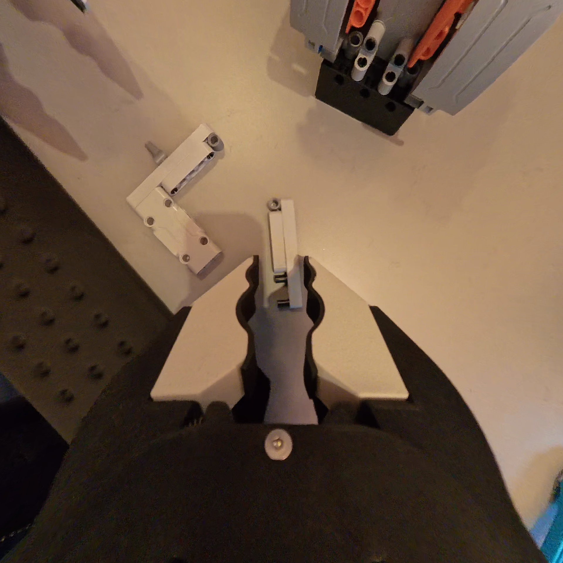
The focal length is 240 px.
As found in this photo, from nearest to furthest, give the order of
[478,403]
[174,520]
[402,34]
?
[174,520], [402,34], [478,403]

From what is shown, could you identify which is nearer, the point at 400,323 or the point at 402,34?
the point at 402,34

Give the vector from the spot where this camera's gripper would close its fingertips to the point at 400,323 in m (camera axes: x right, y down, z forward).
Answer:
(0.080, 0.044, 0.008)

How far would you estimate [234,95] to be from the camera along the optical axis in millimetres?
151

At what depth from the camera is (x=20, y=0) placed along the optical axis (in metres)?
0.15

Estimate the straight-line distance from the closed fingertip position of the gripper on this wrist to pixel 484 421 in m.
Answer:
0.18

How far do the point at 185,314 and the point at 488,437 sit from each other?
0.717ft

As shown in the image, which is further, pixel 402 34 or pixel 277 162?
pixel 277 162

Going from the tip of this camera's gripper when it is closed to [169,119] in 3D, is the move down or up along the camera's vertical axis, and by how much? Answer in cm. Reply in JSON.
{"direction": "up", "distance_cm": 8.9}

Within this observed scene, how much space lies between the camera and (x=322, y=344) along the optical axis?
7.7 cm

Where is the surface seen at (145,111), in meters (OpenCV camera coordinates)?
(-0.087, -0.109, 0.152)

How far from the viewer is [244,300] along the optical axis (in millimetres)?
98

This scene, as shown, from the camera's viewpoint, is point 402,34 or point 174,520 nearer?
point 174,520

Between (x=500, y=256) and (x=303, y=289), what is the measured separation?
5.26 inches

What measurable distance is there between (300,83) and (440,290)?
163 mm

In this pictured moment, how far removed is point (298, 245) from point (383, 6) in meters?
0.12

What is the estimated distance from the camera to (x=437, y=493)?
1.69 inches

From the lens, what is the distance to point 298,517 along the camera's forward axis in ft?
0.13

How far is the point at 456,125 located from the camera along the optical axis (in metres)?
0.15

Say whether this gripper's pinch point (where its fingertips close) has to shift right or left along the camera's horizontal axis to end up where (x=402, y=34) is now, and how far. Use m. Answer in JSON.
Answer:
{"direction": "right", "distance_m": 0.056}

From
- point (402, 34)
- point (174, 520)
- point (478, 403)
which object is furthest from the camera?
point (478, 403)

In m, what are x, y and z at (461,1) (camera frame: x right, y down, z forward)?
(0.061, -0.095, 0.080)

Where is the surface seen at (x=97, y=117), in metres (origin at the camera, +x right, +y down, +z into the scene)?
(-0.118, -0.106, 0.152)

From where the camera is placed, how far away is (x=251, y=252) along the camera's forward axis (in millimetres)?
158

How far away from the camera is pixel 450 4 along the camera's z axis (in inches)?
3.33

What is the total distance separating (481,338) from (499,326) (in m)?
0.01

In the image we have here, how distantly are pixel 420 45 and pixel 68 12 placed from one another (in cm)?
20.9
